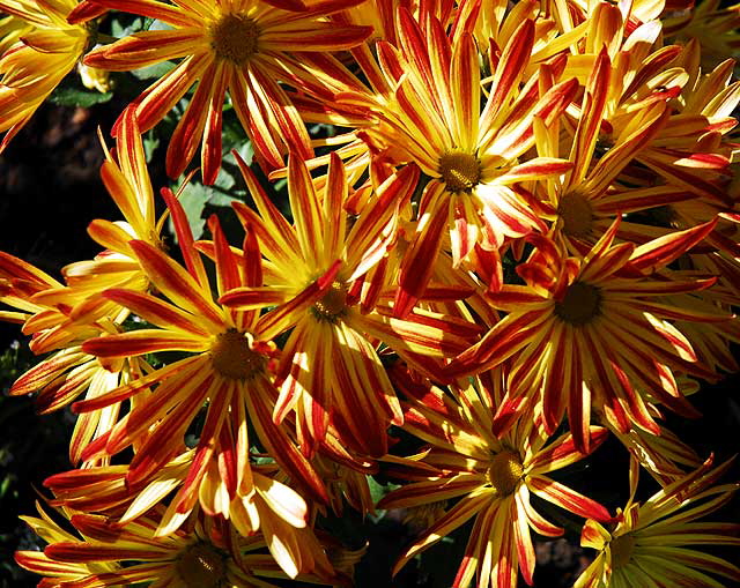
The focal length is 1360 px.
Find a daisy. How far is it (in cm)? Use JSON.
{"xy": [594, 332], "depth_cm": 34.8}
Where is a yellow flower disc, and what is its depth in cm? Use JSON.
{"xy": [235, 356], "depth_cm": 33.9}
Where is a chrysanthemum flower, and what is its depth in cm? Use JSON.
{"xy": [202, 369], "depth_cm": 33.7}
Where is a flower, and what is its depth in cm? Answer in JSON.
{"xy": [460, 141], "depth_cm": 34.2}
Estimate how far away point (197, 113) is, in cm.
35.8
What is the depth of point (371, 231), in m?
0.322
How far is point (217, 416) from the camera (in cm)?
33.5
